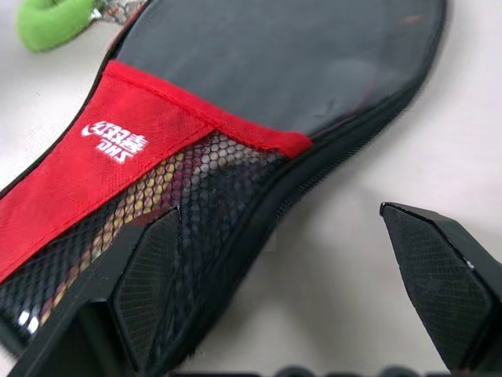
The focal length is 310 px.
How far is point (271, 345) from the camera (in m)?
0.110
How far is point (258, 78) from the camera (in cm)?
15.1
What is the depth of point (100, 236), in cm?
12.3
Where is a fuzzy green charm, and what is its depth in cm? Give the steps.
Position in the image: (48, 23)
Endpoints: (16, 25), (88, 25)
Size in the image = 88 - 16 = 72 px
Physical size ≈ 5.8 cm
Depth = focal length · physical size / size in the image = 310 · 5.8 / 72 = 25.0 cm
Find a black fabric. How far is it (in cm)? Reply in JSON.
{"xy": [300, 66], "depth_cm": 15.1}
